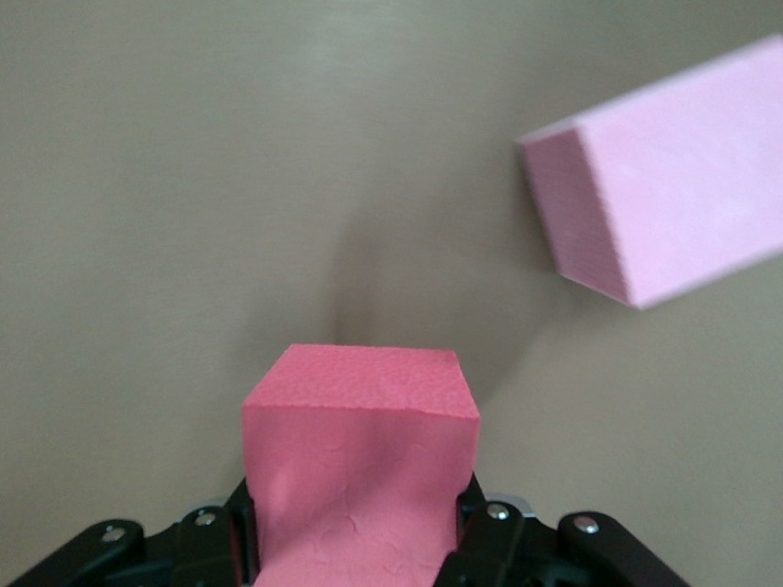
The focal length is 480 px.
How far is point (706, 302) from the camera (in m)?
0.210
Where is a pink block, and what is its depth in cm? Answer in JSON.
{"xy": [658, 184], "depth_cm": 13.3}
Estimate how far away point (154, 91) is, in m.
0.181
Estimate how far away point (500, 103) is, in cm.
18.8
